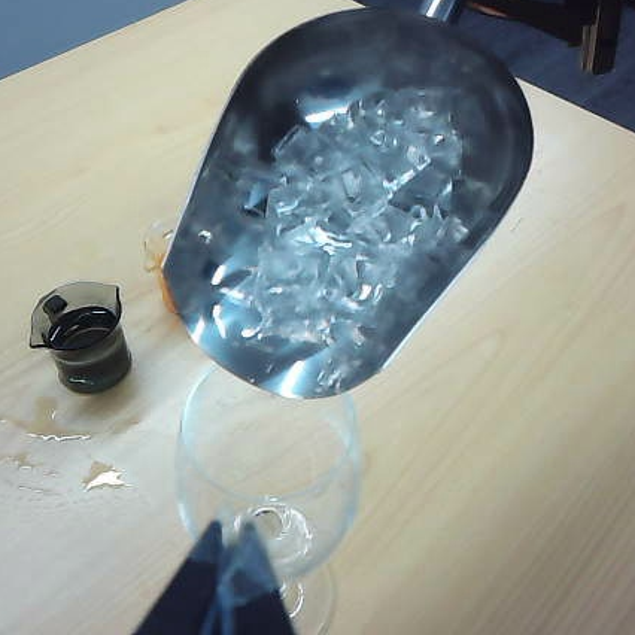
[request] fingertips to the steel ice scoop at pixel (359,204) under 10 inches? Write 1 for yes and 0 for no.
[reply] 1
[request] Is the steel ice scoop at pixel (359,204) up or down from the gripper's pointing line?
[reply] down
